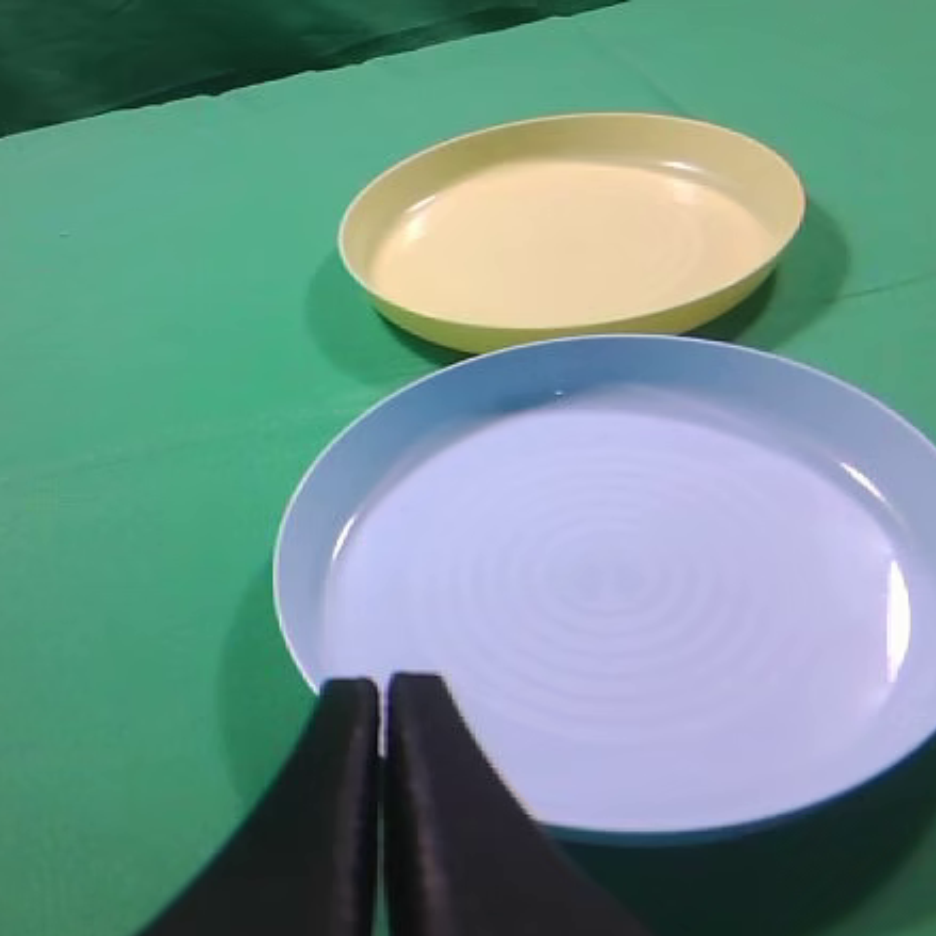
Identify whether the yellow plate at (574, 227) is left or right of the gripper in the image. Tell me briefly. Right, as far as I can tell.
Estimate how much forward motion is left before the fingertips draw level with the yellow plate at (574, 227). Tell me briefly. That'd be 39.9 centimetres.
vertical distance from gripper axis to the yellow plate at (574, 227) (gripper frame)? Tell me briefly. Approximately 0.6 centimetres up.
